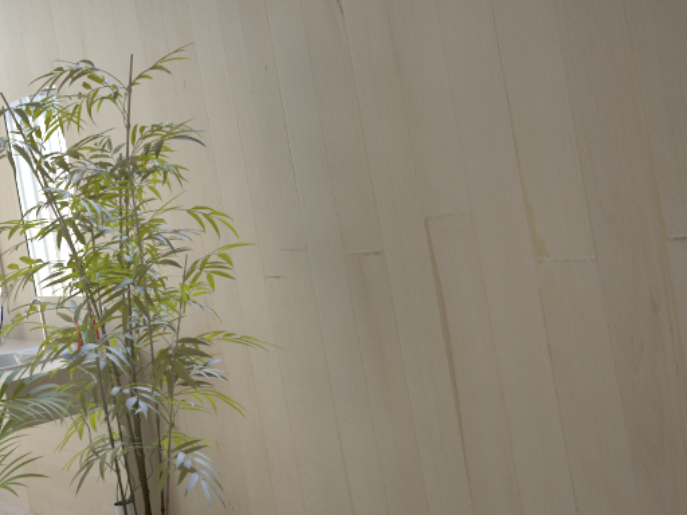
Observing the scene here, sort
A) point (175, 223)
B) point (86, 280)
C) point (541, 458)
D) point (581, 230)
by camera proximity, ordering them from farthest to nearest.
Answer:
point (175, 223), point (86, 280), point (541, 458), point (581, 230)

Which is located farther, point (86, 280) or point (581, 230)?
point (86, 280)

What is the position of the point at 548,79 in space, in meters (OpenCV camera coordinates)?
(0.43, -0.38, 2.52)

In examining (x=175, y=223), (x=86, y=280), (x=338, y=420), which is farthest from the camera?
(x=175, y=223)

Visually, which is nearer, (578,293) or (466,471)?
(578,293)

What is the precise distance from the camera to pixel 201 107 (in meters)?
3.76

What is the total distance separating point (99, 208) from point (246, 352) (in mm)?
938

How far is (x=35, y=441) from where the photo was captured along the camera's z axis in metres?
5.24

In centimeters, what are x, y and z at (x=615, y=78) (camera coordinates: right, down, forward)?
(54, -36, 237)

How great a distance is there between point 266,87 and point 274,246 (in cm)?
48

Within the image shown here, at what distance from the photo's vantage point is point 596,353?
256 cm

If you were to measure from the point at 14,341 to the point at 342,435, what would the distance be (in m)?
2.63

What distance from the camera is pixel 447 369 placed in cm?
298

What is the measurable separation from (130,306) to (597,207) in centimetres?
141

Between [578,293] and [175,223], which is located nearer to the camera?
[578,293]

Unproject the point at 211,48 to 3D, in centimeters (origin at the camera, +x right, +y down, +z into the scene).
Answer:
(-41, -65, 364)

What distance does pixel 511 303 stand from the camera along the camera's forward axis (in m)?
2.74

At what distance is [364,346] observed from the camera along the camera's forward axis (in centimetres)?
326

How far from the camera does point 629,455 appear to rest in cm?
254

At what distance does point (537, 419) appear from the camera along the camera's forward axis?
2750mm

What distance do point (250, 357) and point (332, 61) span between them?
1.10 metres

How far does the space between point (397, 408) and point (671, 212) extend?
43.6 inches

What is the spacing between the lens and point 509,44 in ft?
8.50
